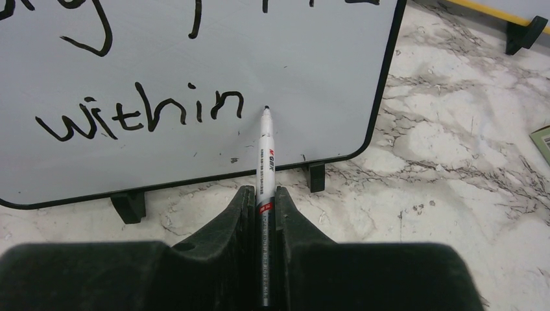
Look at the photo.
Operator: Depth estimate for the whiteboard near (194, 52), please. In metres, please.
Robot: 0.163 metres
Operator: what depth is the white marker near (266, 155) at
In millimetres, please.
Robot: 154 millimetres
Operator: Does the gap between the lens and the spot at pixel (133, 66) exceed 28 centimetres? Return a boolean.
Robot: False
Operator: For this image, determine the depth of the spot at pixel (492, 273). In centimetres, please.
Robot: 26.2 centimetres
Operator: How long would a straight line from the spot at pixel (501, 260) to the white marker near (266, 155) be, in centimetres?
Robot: 26.6 centimetres
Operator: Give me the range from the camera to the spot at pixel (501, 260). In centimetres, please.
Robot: 26.5 centimetres
